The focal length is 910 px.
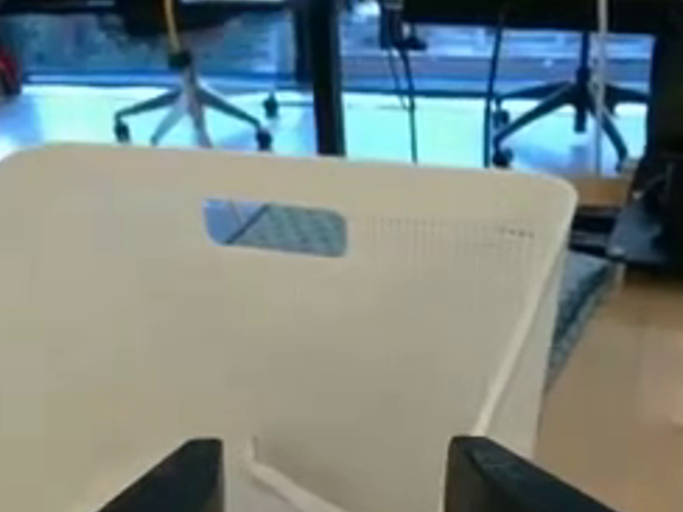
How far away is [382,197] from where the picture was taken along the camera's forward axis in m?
0.447

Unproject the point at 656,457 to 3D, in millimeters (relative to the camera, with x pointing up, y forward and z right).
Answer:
(-124, 569, 189)

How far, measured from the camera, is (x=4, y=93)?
12.434 ft

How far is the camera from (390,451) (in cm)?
51.7

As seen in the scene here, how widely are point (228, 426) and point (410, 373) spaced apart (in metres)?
0.143

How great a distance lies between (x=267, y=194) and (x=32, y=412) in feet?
0.638

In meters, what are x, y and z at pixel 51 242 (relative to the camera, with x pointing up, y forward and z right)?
(0.008, 0.521, -0.172)

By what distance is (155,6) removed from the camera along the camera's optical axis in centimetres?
225.9

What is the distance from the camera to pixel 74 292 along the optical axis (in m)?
0.538

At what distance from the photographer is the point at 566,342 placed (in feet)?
2.204

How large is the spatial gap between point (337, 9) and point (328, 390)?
2043 mm

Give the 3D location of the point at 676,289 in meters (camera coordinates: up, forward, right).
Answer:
(-0.028, 0.740, 0.257)

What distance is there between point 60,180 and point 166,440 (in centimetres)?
19.0

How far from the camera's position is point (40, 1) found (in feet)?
7.699

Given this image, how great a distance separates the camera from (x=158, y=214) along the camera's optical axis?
51.9cm

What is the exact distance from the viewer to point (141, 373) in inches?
22.69

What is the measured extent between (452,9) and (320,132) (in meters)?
1.566

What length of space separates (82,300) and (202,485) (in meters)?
0.480
